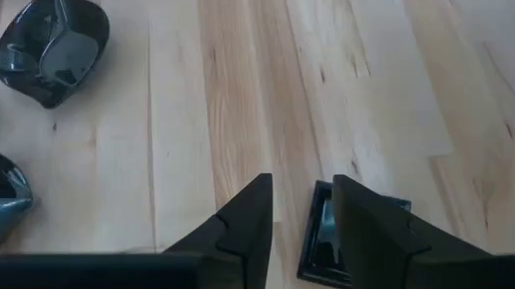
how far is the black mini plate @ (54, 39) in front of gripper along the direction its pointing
0.184 metres

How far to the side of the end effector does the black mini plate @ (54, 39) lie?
Left: 0.192 metres

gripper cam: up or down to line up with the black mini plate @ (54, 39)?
Up

